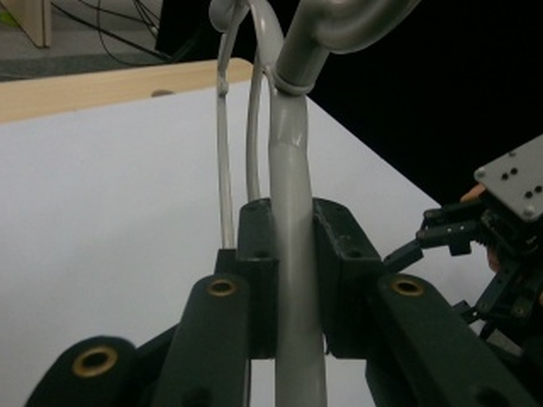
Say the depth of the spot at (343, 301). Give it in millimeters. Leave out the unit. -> 77
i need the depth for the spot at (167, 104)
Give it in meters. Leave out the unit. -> 0.498
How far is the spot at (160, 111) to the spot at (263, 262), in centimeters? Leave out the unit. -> 45.1
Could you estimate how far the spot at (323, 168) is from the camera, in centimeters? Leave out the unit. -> 53.4
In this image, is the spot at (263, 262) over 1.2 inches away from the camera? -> Yes.
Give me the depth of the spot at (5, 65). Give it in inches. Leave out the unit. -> 54.5
